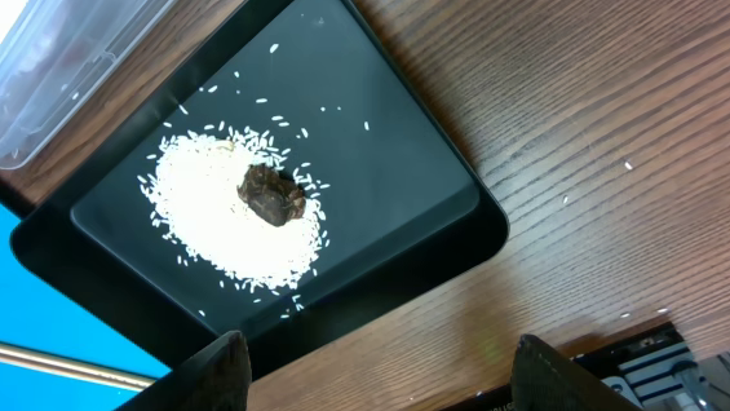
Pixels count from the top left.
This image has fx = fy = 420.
Question: I want to know how far pixel [569, 207] is from the camera.
[A] 0.272 m
[B] 0.571 m
Answer: A

Question: Pixel [464, 83] and pixel [287, 263]: which is further from the camera?
[A] pixel [464, 83]
[B] pixel [287, 263]
Answer: B

Question: pixel [632, 51] further than 0.13 m from cam
[A] No
[B] Yes
Answer: B

Question: What's the depth to pixel [479, 231]?
[A] 0.377 m
[B] 0.188 m
[C] 0.132 m
[D] 0.266 m
Answer: D

Question: the depth at pixel [48, 131]?
[A] 0.266 m
[B] 0.129 m
[C] 0.063 m
Answer: A

Question: What's the camera's distance to pixel [190, 31]?
[A] 0.234 m
[B] 0.122 m
Answer: A

